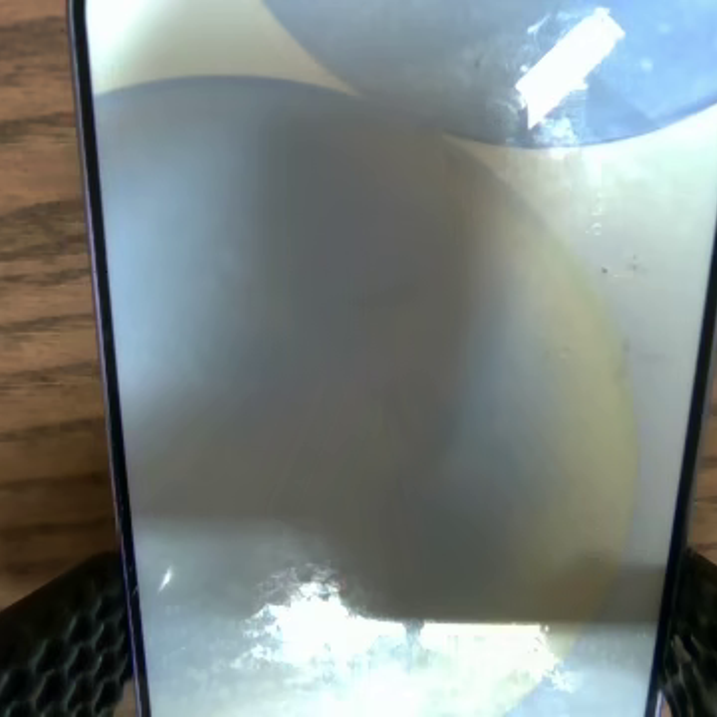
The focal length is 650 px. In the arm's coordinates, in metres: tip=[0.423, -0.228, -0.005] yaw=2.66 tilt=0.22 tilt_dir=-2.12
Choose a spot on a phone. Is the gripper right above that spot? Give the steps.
Phone: at (415, 182)
Going straight down, the gripper lands at: (373, 588)
Offset right in the image ≈ 0.005 m
Offset up in the image ≈ 0.058 m
Image right, in the arm's axes = (cos(yaw), sin(yaw)) = (cos(2.66), sin(2.66)) = (-0.886, 0.463)
Image up, in the arm's axes = (-sin(yaw), cos(yaw)) = (-0.463, -0.886)
Move = offset right * image right + offset up * image up = 0.005 * (-0.886, 0.463) + 0.058 * (-0.463, -0.886) = (-0.031, -0.049) m
New position = tip + move = (0.423, -0.228) + (-0.031, -0.049) = (0.392, -0.277) m
Length of the move = sqrt((-0.031)^2 + (-0.049)^2) = 0.058 m
Lined up (within 0.02 m)? 0.058 >= 0.02, so no
